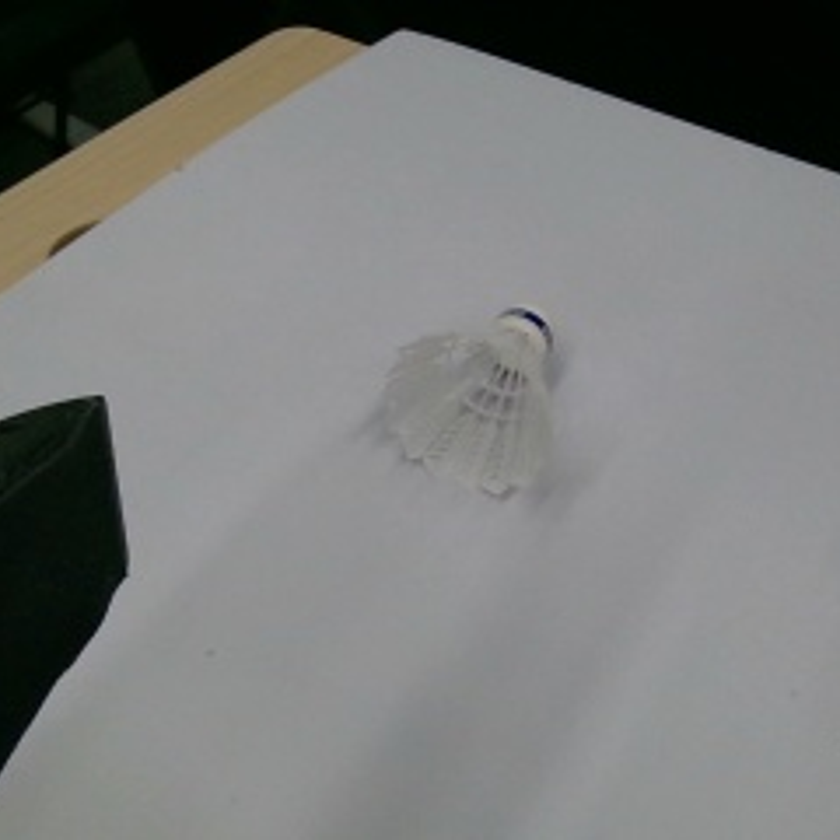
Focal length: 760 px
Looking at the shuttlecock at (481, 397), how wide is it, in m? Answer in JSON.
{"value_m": 0.07}
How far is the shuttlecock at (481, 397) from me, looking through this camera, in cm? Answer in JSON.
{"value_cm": 31}
